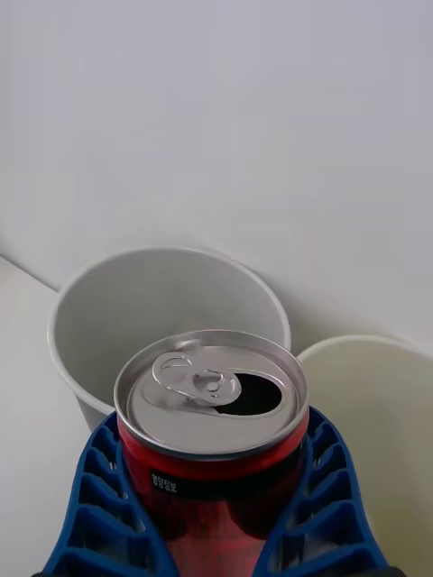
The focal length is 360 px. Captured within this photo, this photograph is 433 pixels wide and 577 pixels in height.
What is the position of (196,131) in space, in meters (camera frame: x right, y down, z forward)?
(-0.016, -0.152, 0.336)

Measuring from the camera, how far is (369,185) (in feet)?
0.934

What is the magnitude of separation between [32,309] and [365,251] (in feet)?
1.673

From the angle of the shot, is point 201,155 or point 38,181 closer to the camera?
point 201,155

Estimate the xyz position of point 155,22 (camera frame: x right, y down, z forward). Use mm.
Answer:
(-50, -234, 304)

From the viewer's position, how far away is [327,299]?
14.12 inches

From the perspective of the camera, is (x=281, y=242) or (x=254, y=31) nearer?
(x=254, y=31)

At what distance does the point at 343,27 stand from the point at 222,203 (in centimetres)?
17.2

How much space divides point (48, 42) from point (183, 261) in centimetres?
27.5

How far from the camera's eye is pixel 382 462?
1.139 feet

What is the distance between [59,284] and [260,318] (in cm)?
40.3

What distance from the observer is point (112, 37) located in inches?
13.13

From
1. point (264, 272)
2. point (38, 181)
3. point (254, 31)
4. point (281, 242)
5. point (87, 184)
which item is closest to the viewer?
point (254, 31)

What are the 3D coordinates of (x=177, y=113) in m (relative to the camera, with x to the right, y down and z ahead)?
(-0.034, -0.170, 0.336)

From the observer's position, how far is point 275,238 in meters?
0.353

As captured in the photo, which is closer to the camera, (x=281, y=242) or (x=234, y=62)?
(x=234, y=62)

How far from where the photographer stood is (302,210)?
324mm

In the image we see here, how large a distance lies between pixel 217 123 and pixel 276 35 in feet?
0.273

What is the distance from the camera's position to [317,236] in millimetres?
330

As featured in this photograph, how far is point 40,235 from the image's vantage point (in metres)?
0.566

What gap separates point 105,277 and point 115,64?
0.211 metres

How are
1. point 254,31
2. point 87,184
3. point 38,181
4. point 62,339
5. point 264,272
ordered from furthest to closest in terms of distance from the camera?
point 38,181
point 87,184
point 264,272
point 62,339
point 254,31

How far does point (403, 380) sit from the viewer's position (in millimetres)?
326
